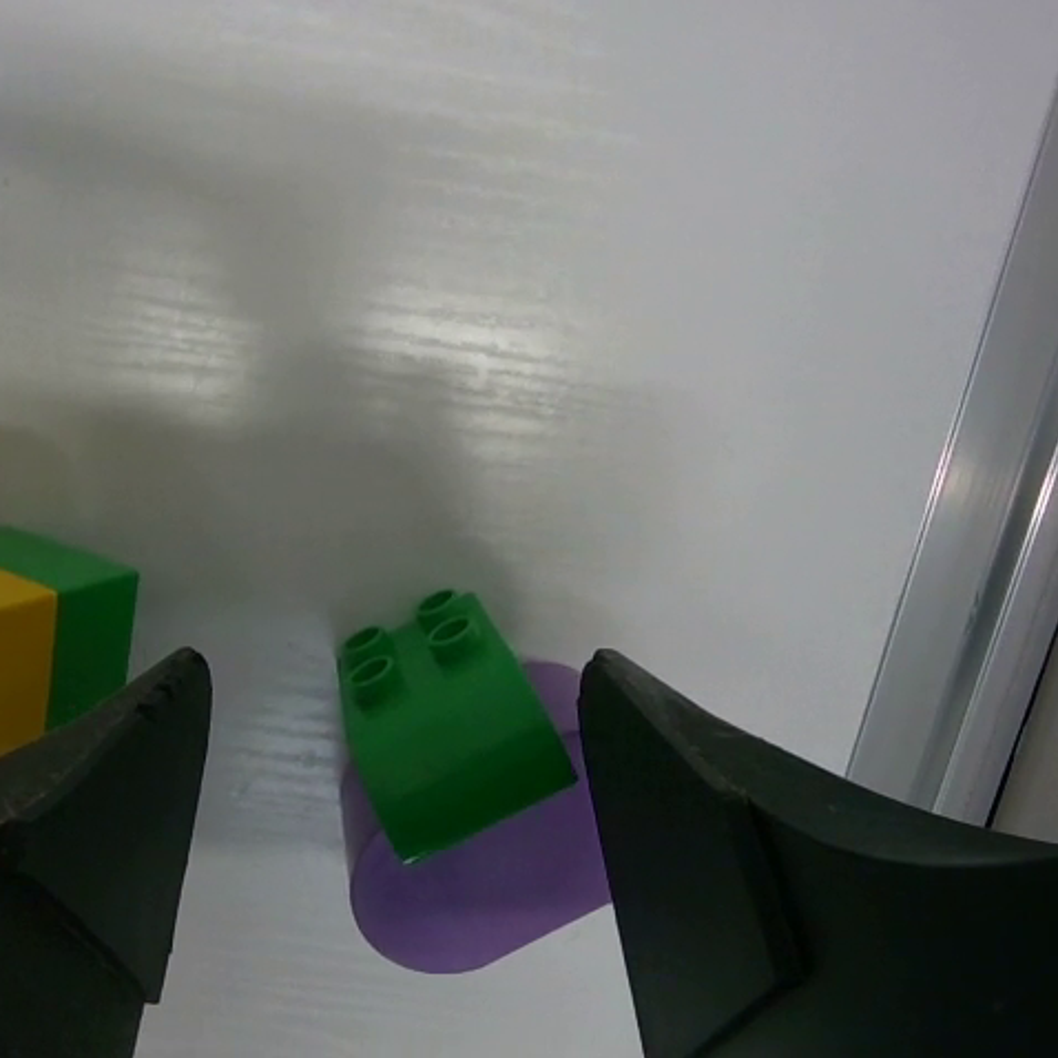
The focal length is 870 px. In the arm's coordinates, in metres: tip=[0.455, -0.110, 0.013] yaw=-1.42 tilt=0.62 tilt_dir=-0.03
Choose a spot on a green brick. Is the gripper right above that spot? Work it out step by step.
Green brick: at (450, 735)
Going straight down, the gripper lands at: (388, 658)
Error right in the image ≈ 0.008 m
Error up in the image ≈ -0.007 m
Image right, in the arm's axes = (cos(yaw), sin(yaw)) = (cos(-1.42), sin(-1.42)) = (0.150, -0.989)
Image up, in the arm's axes = (-sin(yaw), cos(yaw)) = (0.989, 0.150)
Move = error right · image right + error up · image up = 0.008 · (0.150, -0.989) + (-0.007) · (0.989, 0.150) = (-0.006, -0.009) m
Goal = tip + move = (0.455, -0.110) + (-0.006, -0.009) = (0.449, -0.119) m
Distance to move = √((-0.006)² + (-0.009)²) = 0.011 m
Lined up (within 0.02 m)? 0.011 < 0.02, so yes
